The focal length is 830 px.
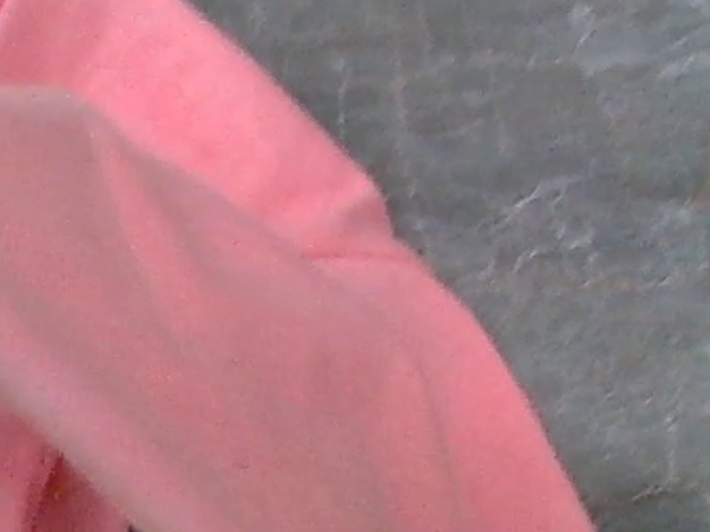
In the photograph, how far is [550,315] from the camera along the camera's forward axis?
0.550ft

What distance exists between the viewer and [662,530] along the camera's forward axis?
0.149 meters

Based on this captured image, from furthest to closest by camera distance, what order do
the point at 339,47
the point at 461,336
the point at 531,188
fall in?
the point at 339,47 > the point at 531,188 > the point at 461,336

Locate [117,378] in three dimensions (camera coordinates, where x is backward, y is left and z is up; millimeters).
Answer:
(-67, 19, -9)

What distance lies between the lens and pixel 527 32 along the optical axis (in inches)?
7.42

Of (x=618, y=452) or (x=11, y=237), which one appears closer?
(x=11, y=237)

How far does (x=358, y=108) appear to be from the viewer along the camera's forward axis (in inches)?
7.73

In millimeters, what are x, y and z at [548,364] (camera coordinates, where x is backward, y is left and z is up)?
(-165, -39, -20)

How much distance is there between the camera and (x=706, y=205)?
16.4 centimetres

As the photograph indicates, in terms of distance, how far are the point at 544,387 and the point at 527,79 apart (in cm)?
7.0

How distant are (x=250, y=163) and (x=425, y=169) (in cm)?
3.9

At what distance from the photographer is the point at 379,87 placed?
196 millimetres

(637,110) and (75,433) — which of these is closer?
(75,433)

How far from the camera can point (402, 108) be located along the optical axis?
0.632 ft

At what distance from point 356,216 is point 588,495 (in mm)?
72

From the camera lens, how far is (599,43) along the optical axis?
0.182 meters

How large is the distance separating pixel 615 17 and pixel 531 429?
9.6 cm
